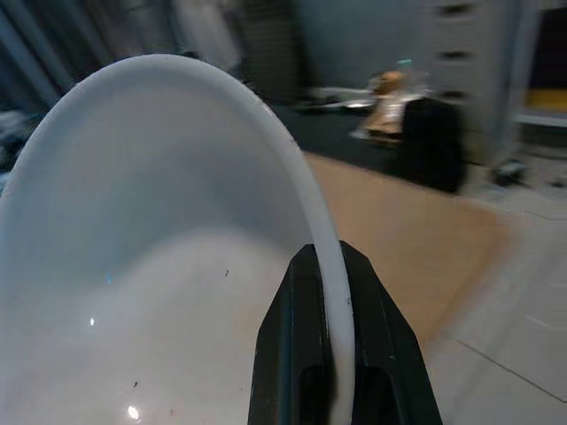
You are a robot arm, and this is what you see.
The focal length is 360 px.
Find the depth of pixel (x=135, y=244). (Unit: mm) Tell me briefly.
Looks like 146 millimetres.

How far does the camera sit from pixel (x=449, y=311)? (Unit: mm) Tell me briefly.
Close to 211 millimetres.

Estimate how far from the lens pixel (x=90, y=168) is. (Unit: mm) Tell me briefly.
142 millimetres or so.

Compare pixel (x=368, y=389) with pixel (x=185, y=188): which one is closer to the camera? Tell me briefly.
pixel (x=368, y=389)

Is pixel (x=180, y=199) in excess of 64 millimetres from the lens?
yes

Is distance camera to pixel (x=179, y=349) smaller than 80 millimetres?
no

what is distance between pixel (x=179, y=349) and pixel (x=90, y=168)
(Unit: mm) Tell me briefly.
Just about 77 millimetres.

